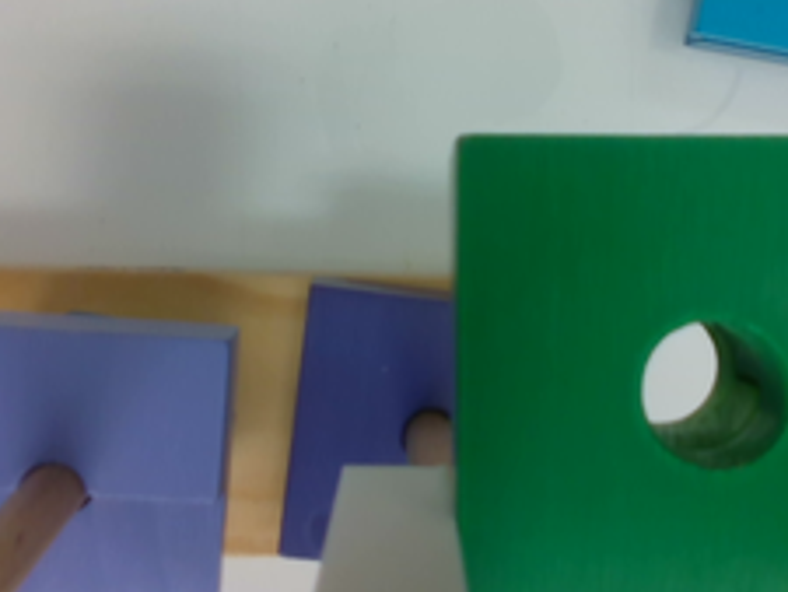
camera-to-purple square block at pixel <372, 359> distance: 12.1 inches
